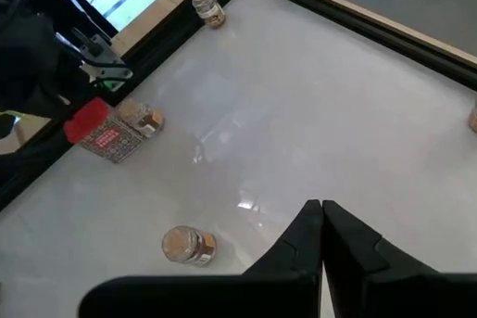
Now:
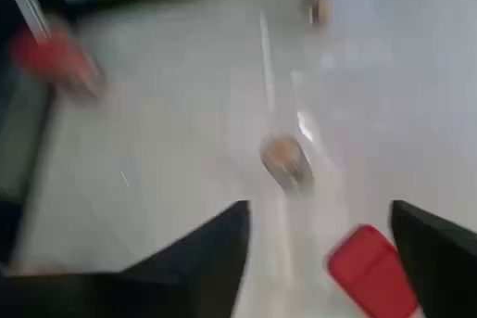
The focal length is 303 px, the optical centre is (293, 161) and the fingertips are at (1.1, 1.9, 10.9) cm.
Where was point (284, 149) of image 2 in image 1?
[178, 237]
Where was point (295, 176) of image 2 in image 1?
[202, 251]
